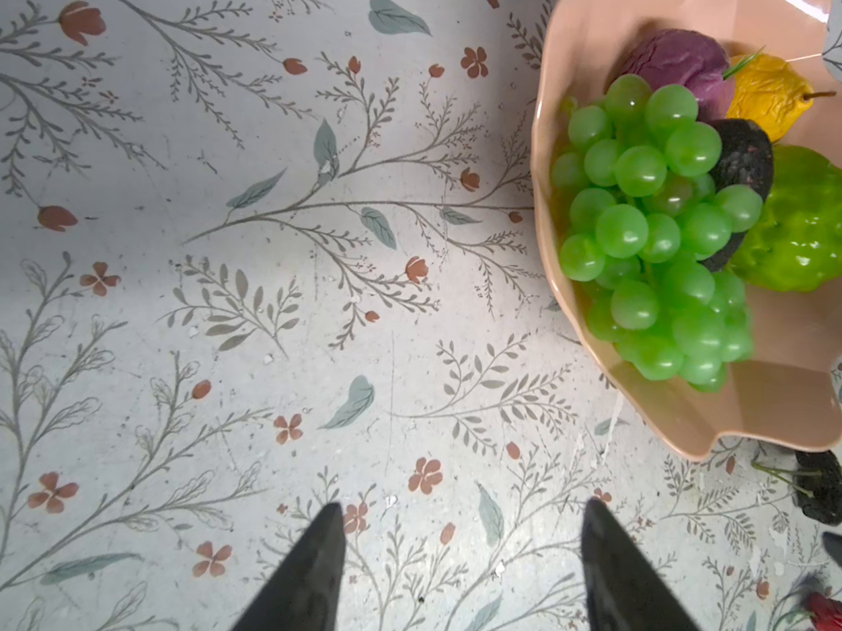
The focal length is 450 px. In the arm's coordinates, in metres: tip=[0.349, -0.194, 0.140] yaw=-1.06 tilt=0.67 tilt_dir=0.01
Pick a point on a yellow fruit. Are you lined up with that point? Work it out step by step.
Yellow fruit: pixel (771, 96)
Going straight down, the gripper lands at: (359, 417)
Offset right in the image ≈ 0.195 m
Offset up in the image ≈ 0.147 m
Image right, in the arm's axes = (cos(yaw), sin(yaw)) = (cos(-1.06), sin(-1.06)) = (0.489, -0.872)
Image up, in the arm's axes = (-sin(yaw), cos(yaw)) = (0.872, 0.489)
Move = offset right · image right + offset up · image up = 0.195 · (0.489, -0.872) + 0.147 · (0.872, 0.489) = (0.224, -0.098) m
New position = tip + move = (0.349, -0.194) + (0.224, -0.098) = (0.573, -0.292) m
Distance to move = √(0.224² + (-0.098)²) = 0.244 m
Lined up (within 0.02 m)? 0.244 ≥ 0.02, so no
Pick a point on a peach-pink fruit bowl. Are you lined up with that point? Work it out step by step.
Peach-pink fruit bowl: pixel (767, 7)
Going straight down, the gripper lands at: (359, 417)
Offset right in the image ≈ 0.215 m
Offset up in the image ≈ 0.205 m
Image right, in the arm's axes = (cos(yaw), sin(yaw)) = (cos(-1.06), sin(-1.06)) = (0.489, -0.872)
Image up, in the arm's axes = (-sin(yaw), cos(yaw)) = (0.872, 0.489)
Move = offset right · image right + offset up · image up = 0.215 · (0.489, -0.872) + 0.205 · (0.872, 0.489) = (0.284, -0.087) m
New position = tip + move = (0.349, -0.194) + (0.284, -0.087) = (0.633, -0.281) m
Distance to move = √(0.284² + (-0.087)²) = 0.297 m
Lined up (within 0.02 m)? 0.297 ≥ 0.02, so no
